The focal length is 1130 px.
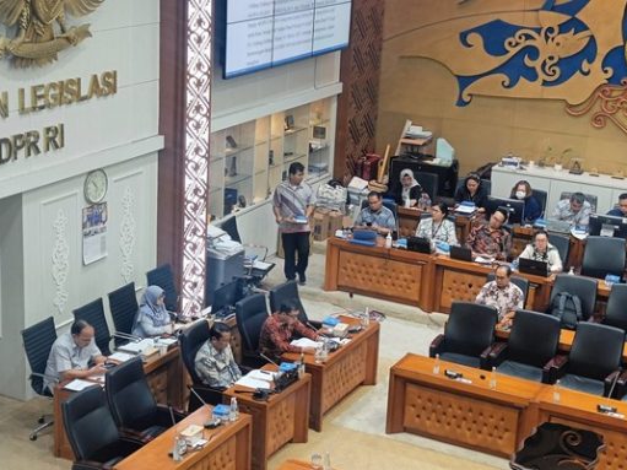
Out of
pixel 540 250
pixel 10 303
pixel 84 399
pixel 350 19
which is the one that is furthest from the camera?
pixel 350 19

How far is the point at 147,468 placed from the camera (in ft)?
28.5

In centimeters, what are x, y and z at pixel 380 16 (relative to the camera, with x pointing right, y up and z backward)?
(112, 363, -1873)

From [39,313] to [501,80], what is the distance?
952 cm

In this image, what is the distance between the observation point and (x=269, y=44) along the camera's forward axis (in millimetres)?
15024

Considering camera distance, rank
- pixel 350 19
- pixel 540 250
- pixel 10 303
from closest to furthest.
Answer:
pixel 10 303 → pixel 540 250 → pixel 350 19

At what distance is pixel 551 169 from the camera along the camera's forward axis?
1798cm

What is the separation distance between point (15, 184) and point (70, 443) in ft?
8.85

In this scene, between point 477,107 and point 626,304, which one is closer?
point 626,304

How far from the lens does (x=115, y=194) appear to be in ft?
40.4

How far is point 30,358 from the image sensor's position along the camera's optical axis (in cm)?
1057

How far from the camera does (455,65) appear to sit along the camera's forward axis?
60.6 feet

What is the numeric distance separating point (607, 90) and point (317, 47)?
467 centimetres

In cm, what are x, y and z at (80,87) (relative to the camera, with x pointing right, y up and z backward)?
(-236, 149, -1138)

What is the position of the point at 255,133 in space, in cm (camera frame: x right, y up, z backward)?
(-82, 144, -1595)

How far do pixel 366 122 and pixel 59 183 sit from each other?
858 cm

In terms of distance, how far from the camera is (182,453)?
8899 mm

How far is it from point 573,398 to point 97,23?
599 centimetres

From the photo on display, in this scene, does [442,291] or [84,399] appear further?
[442,291]

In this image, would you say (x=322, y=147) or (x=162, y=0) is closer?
(x=162, y=0)

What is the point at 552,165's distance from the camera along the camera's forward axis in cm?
1812

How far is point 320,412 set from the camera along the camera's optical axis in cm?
1116

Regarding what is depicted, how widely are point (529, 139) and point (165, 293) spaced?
26.3 feet
